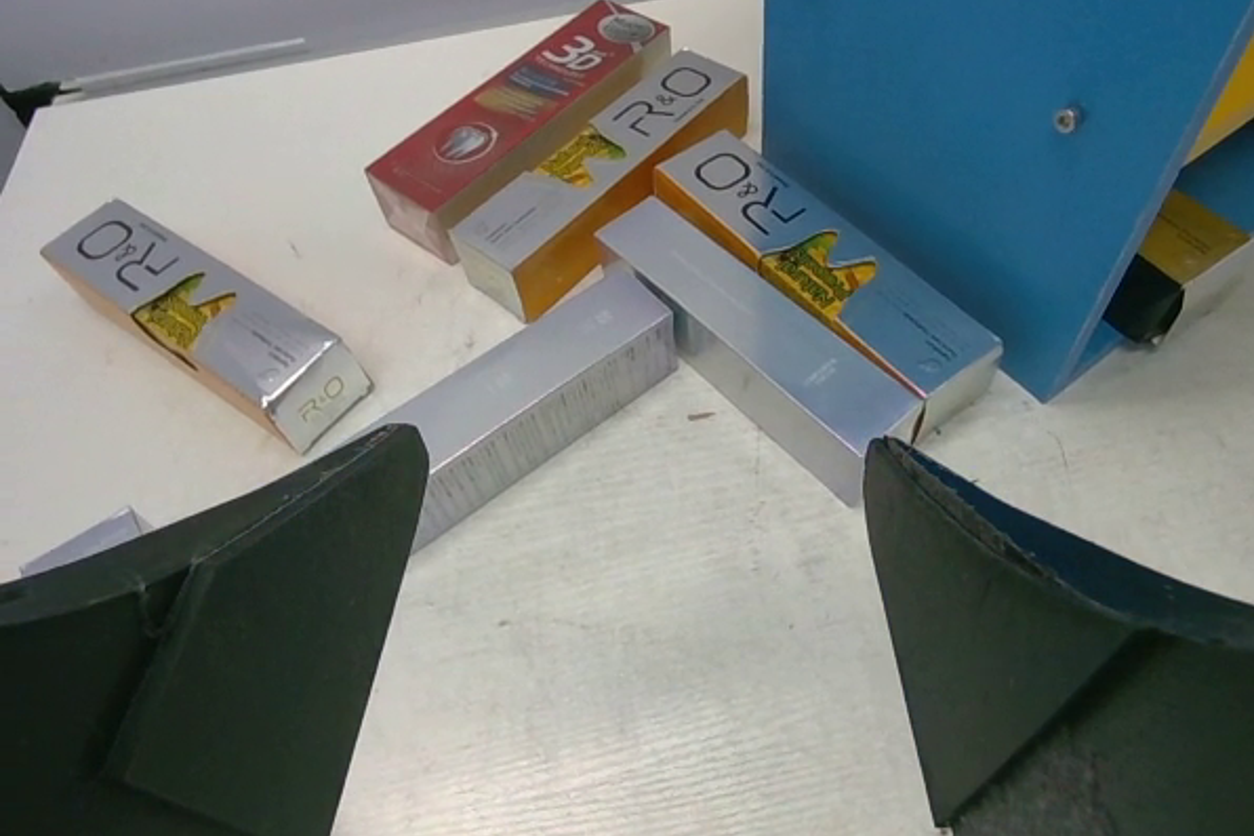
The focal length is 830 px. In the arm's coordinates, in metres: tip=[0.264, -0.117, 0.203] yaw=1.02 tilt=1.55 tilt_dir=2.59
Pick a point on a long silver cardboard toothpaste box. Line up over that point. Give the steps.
Long silver cardboard toothpaste box: at (811, 390)
Going straight down, the gripper lands at: (693, 729)
Gap right in the picture ≈ 0.050 m
Gap up in the picture ≈ 0.117 m
Picture right, in the arm's axes = (cos(yaw), sin(yaw)) = (cos(1.02), sin(1.02)) = (0.523, 0.852)
Picture up, in the arm's axes = (-sin(yaw), cos(yaw)) = (-0.852, 0.523)
Move = gap right * picture right + gap up * picture up = 0.050 * (0.523, 0.852) + 0.117 * (-0.852, 0.523) = (-0.074, 0.104) m
New position = tip + move = (0.264, -0.117) + (-0.074, 0.104) = (0.190, -0.013) m
Length of the move = sqrt((-0.074)^2 + 0.104^2) = 0.128 m
Lined up before the move (within 0.02 m)? 0.128 >= 0.02, so no
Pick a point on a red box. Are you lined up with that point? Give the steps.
Red box: at (493, 135)
Going straight down, the gripper lands at: (693, 729)
Gap right in the picture ≈ -0.105 m
Gap up in the picture ≈ 0.293 m
Picture right, in the arm's axes = (cos(yaw), sin(yaw)) = (cos(1.02), sin(1.02)) = (0.523, 0.852)
Picture up, in the arm's axes = (-sin(yaw), cos(yaw)) = (-0.852, 0.523)
Move = gap right * picture right + gap up * picture up = -0.105 * (0.523, 0.852) + 0.293 * (-0.852, 0.523) = (-0.305, 0.064) m
New position = tip + move = (0.264, -0.117) + (-0.305, 0.064) = (-0.041, -0.053) m
Length of the move = sqrt((-0.305)^2 + 0.064^2) = 0.312 m
Lined up (within 0.02 m)? 0.312 >= 0.02, so no
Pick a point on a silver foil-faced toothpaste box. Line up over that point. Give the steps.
Silver foil-faced toothpaste box: at (226, 331)
Going straight down, the gripper lands at: (693, 729)
Gap right in the picture ≈ -0.213 m
Gap up in the picture ≈ 0.163 m
Picture right, in the arm's axes = (cos(yaw), sin(yaw)) = (cos(1.02), sin(1.02)) = (0.523, 0.852)
Picture up, in the arm's axes = (-sin(yaw), cos(yaw)) = (-0.852, 0.523)
Move = gap right * picture right + gap up * picture up = -0.213 * (0.523, 0.852) + 0.163 * (-0.852, 0.523) = (-0.250, -0.096) m
New position = tip + move = (0.264, -0.117) + (-0.250, -0.096) = (0.014, -0.213) m
Length of the move = sqrt((-0.250)^2 + (-0.096)^2) = 0.268 m
Lined up before the move (within 0.02 m)? 0.268 >= 0.02, so no
